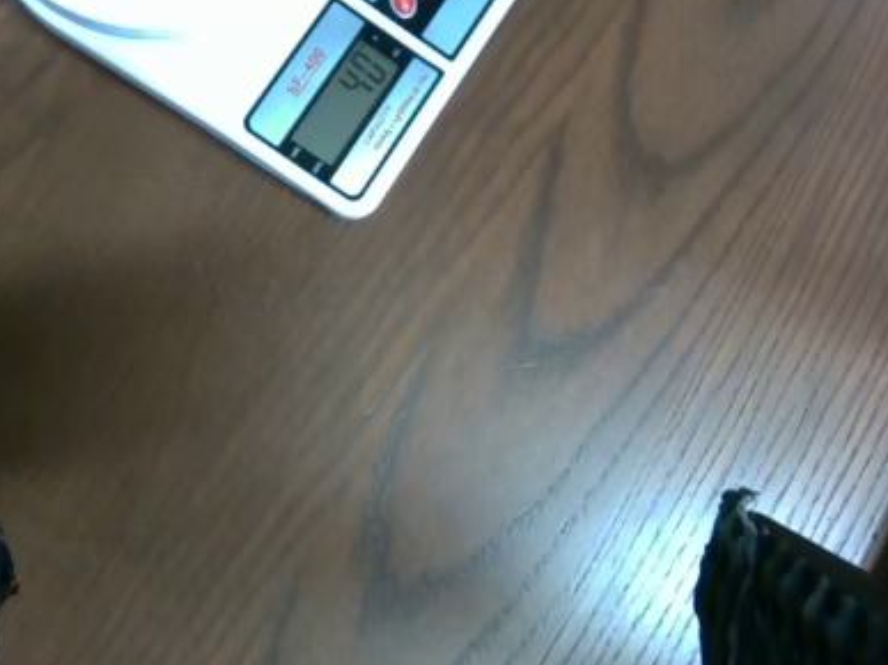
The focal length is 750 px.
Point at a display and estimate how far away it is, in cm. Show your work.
Location: (361, 81)
Endpoints: (311, 151), (379, 54)
Size in pixels = sqrt((379 - 311)^2 + (151 - 54)^2) = 118 px
Real size ≈ 5.0 cm
Depth = focal length * real size / size in pixels = 750 * 5.0 / 118 = 31.8 cm
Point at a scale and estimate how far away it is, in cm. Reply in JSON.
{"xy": [304, 40], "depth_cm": 30.1}
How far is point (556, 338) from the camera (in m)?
0.308
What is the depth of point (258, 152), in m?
0.294
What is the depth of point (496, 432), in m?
0.300
